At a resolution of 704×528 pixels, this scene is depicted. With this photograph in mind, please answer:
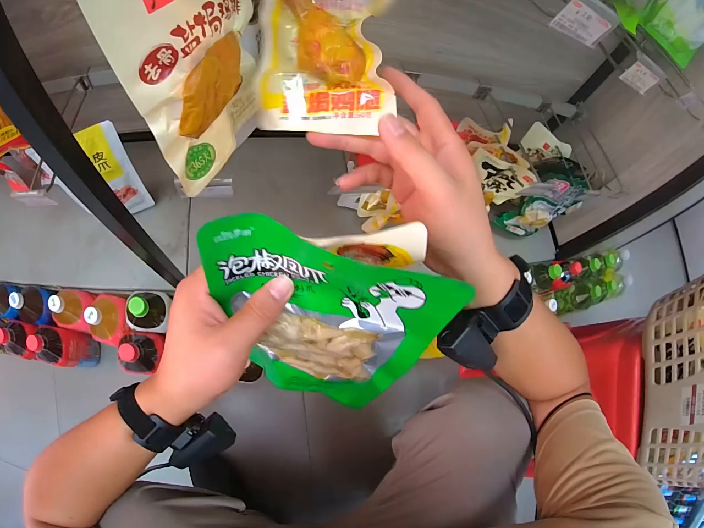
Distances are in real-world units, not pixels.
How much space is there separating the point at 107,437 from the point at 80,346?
1.329 ft

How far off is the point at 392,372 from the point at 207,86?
0.287 metres

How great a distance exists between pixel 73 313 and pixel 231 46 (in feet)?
1.803

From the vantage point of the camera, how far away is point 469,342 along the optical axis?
266 millimetres

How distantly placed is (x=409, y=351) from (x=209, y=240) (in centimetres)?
18.1

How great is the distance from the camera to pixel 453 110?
0.528 m

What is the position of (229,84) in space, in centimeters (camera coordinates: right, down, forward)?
(-9.8, -14.5, 23.3)

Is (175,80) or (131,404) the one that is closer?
(175,80)

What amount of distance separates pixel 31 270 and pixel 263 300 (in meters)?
0.606

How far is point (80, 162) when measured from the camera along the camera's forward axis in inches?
6.56

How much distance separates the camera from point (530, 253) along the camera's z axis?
79.1 centimetres

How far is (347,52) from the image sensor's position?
223 millimetres

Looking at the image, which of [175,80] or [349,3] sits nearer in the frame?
[175,80]

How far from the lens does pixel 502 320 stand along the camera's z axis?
27.3cm

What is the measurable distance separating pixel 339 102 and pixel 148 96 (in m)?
0.150

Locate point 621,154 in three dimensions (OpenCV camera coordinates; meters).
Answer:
(0.635, -0.215, 0.562)

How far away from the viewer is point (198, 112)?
0.212 meters

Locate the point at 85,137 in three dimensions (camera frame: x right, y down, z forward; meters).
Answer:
(-0.372, -0.165, 0.339)

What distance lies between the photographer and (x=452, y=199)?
0.710 feet

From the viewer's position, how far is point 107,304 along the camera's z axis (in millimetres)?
483
